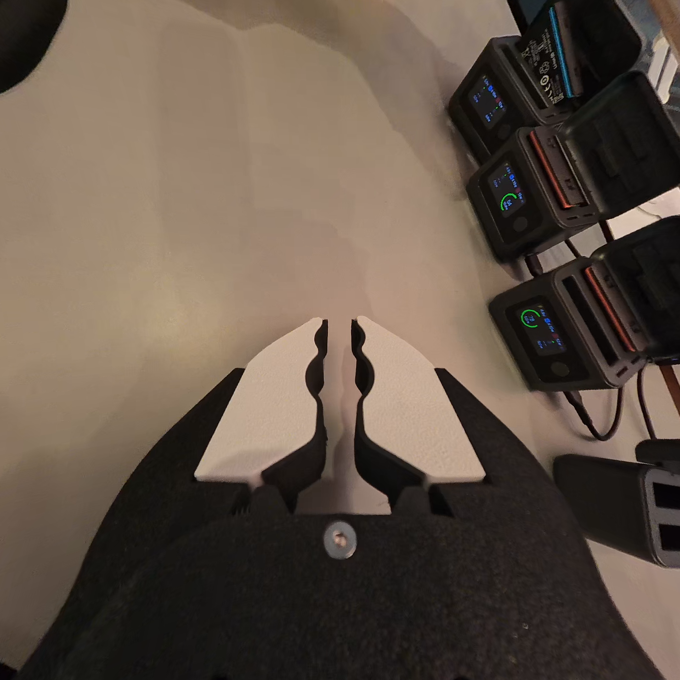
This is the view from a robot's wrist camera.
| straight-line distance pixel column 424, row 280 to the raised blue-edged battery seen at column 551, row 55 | 182 millimetres. |
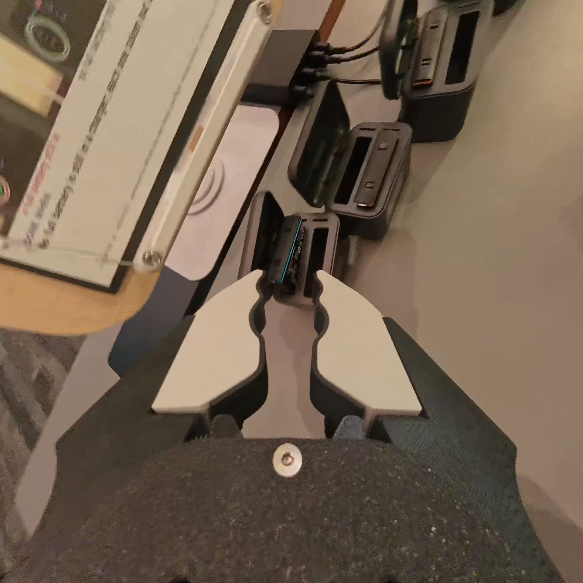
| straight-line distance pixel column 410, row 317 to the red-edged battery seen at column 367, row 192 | 105 millimetres. |
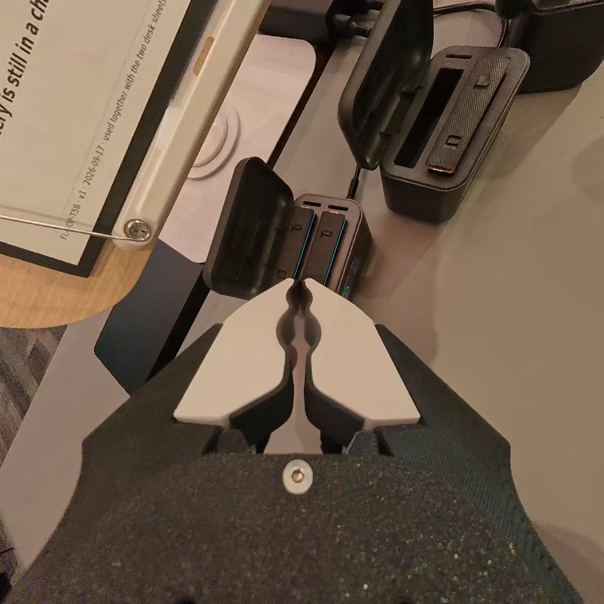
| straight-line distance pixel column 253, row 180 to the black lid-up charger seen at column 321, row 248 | 53 millimetres. |
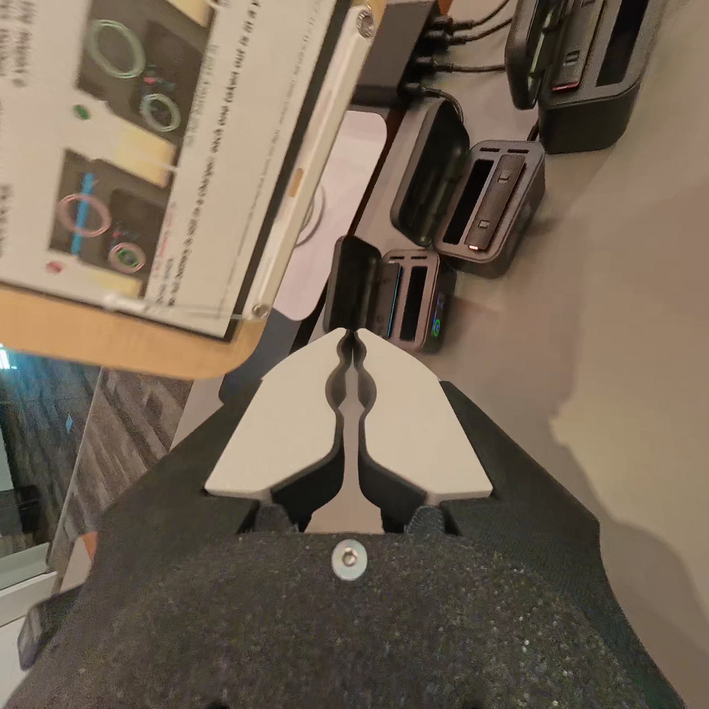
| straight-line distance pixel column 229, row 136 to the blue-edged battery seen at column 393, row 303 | 149 millimetres. |
